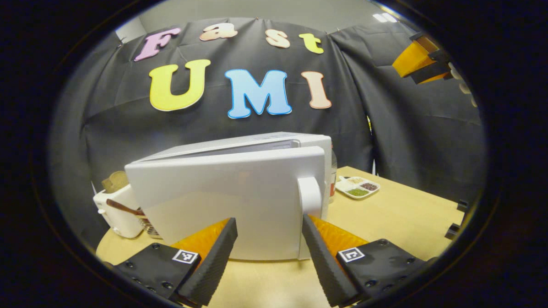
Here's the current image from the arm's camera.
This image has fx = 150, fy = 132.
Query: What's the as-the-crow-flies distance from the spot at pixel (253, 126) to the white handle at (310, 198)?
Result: ~615 millimetres
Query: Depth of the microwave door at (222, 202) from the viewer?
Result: ~176 millimetres
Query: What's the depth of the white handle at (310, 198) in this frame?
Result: ~149 millimetres
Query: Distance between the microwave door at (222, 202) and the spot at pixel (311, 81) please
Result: ~938 millimetres
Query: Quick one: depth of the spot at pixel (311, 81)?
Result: ~821 millimetres
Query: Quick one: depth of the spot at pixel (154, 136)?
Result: ~509 millimetres
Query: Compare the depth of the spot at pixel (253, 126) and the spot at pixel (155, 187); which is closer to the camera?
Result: The spot at pixel (155, 187)
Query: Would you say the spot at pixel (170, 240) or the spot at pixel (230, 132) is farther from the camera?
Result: The spot at pixel (230, 132)
